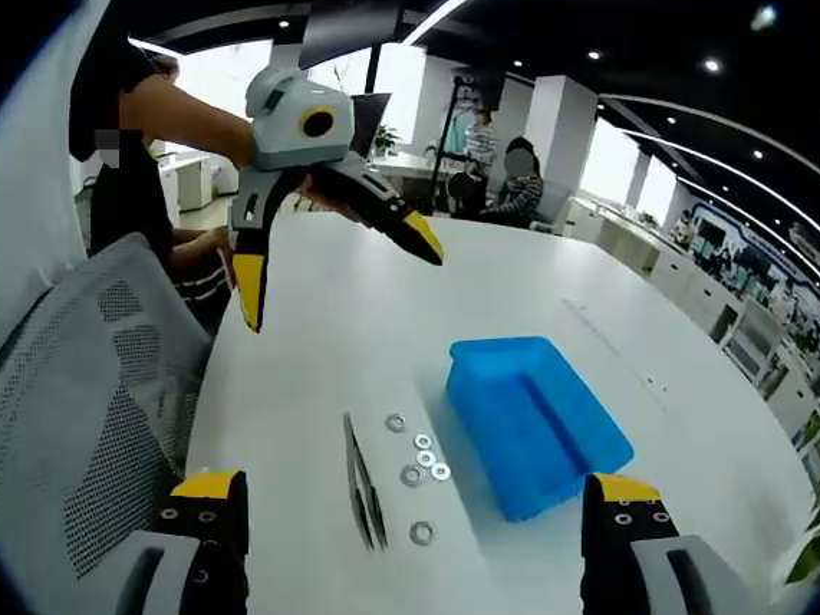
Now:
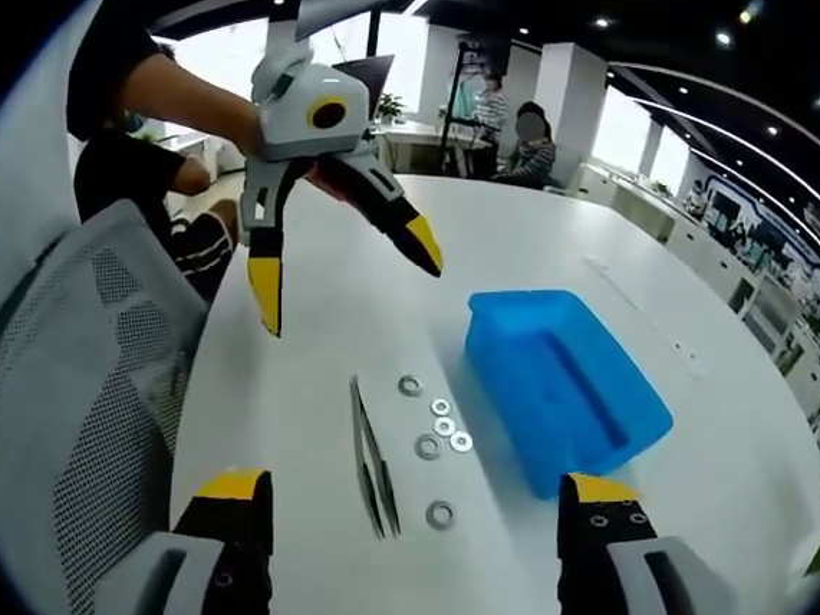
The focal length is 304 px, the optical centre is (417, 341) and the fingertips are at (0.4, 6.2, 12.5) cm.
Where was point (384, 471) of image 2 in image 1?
[373, 495]
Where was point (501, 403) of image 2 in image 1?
[477, 439]
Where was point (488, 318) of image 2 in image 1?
[468, 364]
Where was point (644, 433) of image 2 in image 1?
[606, 464]
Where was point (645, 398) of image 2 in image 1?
[610, 435]
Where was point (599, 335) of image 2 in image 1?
[570, 379]
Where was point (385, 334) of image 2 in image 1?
[374, 375]
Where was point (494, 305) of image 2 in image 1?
[474, 352]
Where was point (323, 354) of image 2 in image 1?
[318, 390]
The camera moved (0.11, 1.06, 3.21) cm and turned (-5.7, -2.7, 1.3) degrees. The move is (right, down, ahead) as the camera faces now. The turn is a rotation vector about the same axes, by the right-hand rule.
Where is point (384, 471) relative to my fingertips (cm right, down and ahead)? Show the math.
Match in image 1: (373, 495)
Lens distortion: too large to triangulate
Depth ≈ 18.1 cm
Right of the camera ≈ -2.1 cm
Down from the camera ≈ 8.4 cm
From the fingertips = (right, down, depth) - fingertips = (-2.1, 8.4, 18.1) - (0.4, 6.2, 12.5) = (-2.5, 2.2, 5.6) cm
If I closed now, would that point be between the fingertips? no
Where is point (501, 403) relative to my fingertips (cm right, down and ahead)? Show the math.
Match in image 1: (477, 439)
Lens distortion: small
Corrected for the turn = (477, 439) rotated by (5.7, 2.7, -1.3) degrees = (492, 406)
Disparity in x = 492 - 501 = -9 px, too small to triangulate
Depth ≈ 21.9 cm
Right of the camera ≈ 6.3 cm
Down from the camera ≈ 4.7 cm
From the fingertips = (right, down, depth) - fingertips = (6.3, 4.7, 21.9) - (0.4, 6.2, 12.5) = (5.9, -1.5, 9.4) cm
If I closed now, would that point be between the fingertips? no
